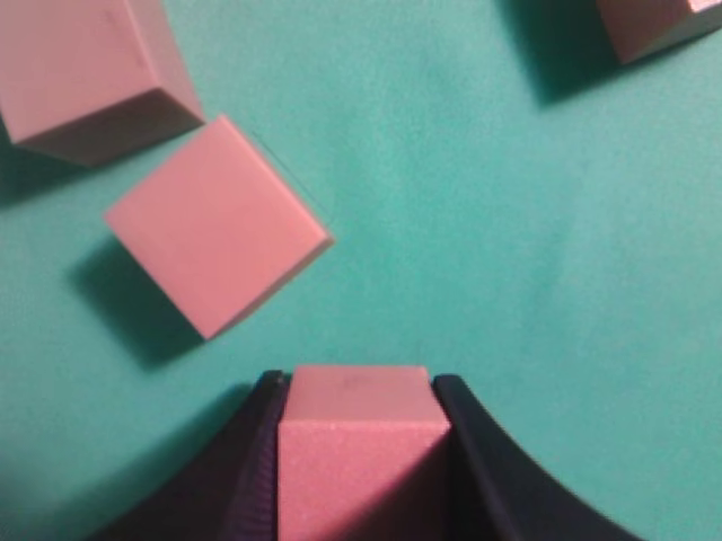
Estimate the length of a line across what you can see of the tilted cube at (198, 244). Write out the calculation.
True size ≈ 3.0 cm
Edges: (155, 282), (278, 176)
Size in the image = √((278 − 155)² + (282 − 176)²) = 162 px
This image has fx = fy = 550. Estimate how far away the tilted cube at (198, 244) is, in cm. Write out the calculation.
Distance from the camera = focal length × true size / size in the image = 550 × 3.0 / 162 = 10.2 cm
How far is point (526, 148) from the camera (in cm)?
13.1
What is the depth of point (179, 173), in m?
0.102
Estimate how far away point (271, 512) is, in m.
0.081
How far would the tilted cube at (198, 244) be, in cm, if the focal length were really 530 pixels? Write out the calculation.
Distance from the camera = focal length × true size / size in the image = 530 × 3.0 / 162 = 9.8 cm
